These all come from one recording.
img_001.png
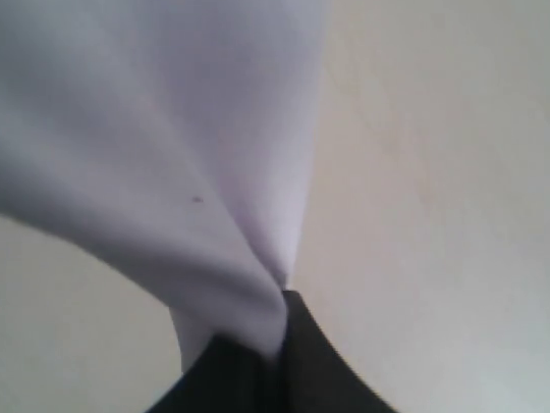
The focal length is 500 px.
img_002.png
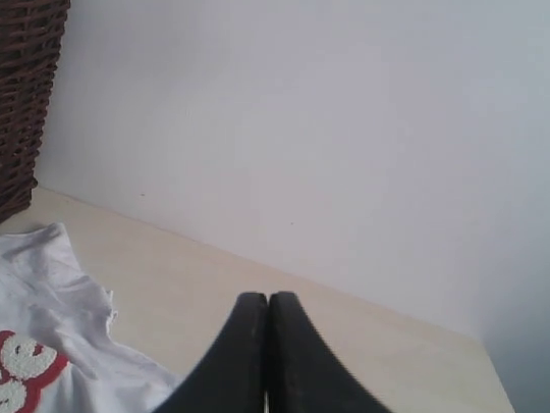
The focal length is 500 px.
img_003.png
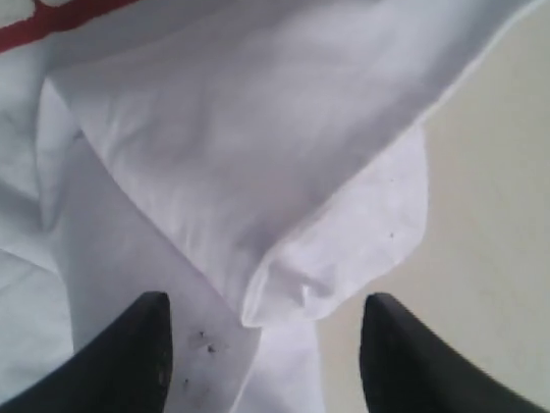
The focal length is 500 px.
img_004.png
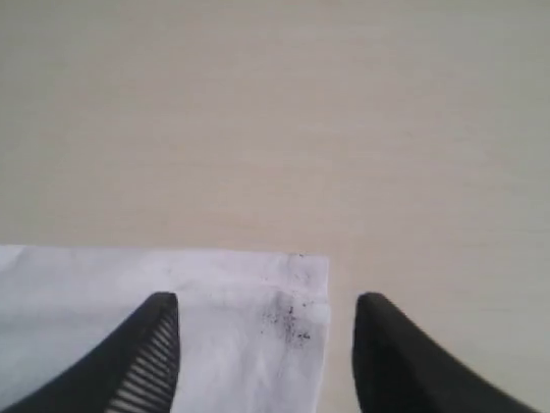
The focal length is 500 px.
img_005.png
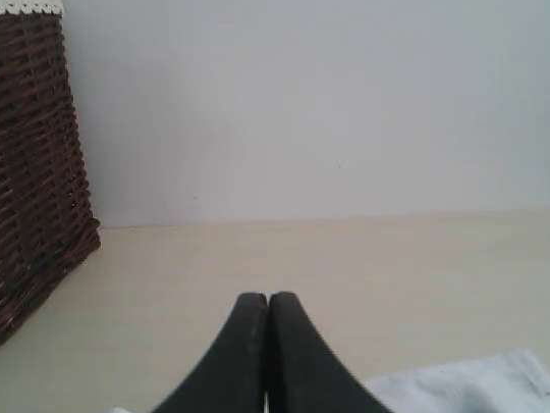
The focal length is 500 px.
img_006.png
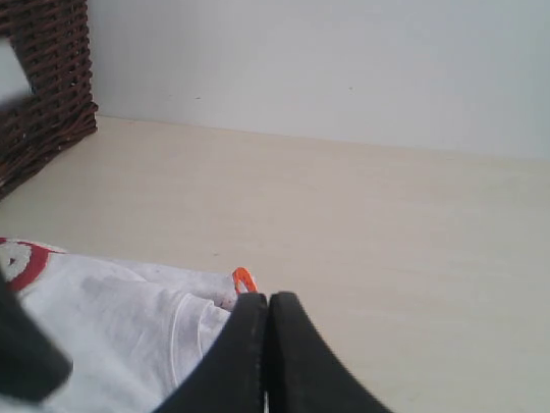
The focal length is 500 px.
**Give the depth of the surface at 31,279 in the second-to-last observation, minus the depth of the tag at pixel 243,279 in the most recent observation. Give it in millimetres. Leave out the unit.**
127

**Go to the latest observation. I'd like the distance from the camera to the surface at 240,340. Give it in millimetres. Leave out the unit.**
93

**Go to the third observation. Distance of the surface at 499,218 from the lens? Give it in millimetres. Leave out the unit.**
224

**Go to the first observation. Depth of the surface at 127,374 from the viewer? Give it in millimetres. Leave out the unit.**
229

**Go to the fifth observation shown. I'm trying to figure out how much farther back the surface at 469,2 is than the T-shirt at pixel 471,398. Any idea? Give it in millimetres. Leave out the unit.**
193

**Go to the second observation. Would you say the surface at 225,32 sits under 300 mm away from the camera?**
no

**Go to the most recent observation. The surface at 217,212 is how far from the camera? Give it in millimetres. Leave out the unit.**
529

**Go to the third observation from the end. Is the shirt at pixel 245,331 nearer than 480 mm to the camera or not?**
yes

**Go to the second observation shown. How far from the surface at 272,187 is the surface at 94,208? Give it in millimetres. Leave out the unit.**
255

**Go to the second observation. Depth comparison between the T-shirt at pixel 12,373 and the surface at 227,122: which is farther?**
surface at 227,122

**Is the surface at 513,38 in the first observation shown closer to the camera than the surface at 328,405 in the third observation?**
yes

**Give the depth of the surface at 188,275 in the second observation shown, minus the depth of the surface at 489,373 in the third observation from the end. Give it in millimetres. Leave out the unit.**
418

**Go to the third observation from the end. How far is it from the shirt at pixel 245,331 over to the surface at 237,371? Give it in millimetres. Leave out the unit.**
18

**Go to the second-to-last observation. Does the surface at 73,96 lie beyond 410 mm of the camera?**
yes

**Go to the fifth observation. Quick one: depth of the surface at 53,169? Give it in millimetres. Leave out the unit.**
587

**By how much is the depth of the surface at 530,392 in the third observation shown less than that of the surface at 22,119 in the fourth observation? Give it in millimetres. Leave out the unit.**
90

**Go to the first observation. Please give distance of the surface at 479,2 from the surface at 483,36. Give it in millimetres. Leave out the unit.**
13

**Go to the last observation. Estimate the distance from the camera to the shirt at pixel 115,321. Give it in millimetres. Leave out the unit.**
360

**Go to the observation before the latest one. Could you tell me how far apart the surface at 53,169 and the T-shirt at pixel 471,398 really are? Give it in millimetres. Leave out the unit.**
491

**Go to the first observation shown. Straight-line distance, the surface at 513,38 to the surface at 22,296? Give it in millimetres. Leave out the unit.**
227

